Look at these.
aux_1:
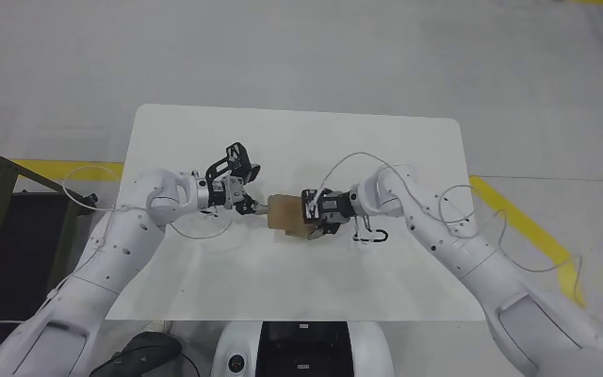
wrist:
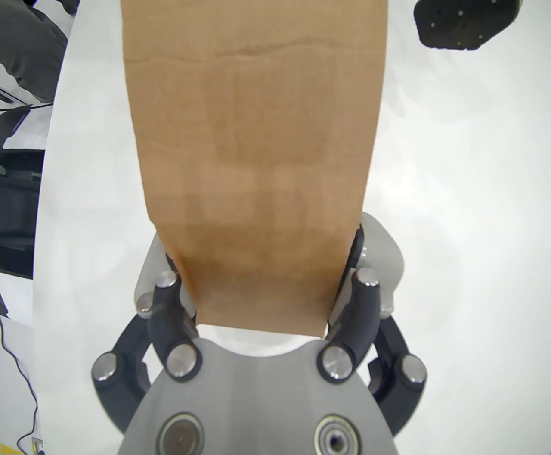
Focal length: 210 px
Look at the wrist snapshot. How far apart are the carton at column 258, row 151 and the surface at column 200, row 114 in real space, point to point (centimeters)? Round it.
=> 2 cm
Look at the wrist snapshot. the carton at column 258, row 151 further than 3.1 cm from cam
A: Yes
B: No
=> A
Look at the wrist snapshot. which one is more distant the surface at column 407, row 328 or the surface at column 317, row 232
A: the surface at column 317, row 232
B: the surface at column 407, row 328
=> B
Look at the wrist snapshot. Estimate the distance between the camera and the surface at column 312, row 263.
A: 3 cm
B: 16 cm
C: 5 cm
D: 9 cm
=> D
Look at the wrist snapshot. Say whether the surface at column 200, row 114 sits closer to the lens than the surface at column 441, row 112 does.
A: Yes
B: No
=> A
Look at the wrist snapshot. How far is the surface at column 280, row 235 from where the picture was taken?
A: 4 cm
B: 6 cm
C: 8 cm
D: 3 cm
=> C
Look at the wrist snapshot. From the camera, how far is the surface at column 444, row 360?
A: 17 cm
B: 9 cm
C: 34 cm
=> A
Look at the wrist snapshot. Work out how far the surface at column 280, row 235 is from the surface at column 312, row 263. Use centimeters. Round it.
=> 2 cm
